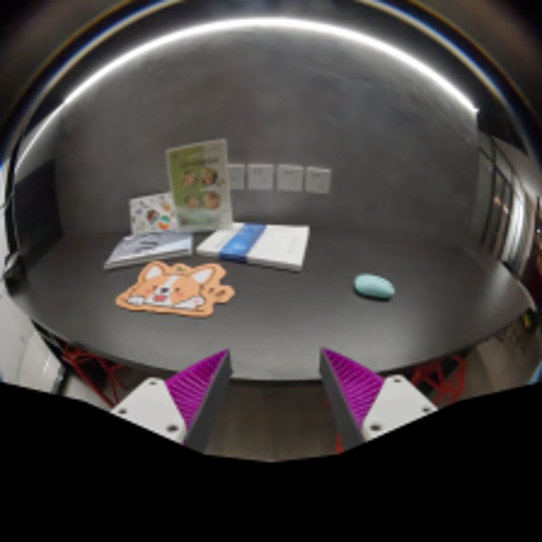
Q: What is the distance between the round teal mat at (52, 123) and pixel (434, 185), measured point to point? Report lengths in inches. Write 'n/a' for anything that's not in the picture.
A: n/a
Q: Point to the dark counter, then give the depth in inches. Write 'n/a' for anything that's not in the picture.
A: (291, 327), 14.9in
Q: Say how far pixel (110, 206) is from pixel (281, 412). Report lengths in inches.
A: roughly 58.2in
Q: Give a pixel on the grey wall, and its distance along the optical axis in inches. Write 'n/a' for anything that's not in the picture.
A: (364, 134), 23.5in
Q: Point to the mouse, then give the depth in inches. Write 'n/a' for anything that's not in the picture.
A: (373, 286), 17.9in
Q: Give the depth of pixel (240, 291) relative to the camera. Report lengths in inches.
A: roughly 18.3in
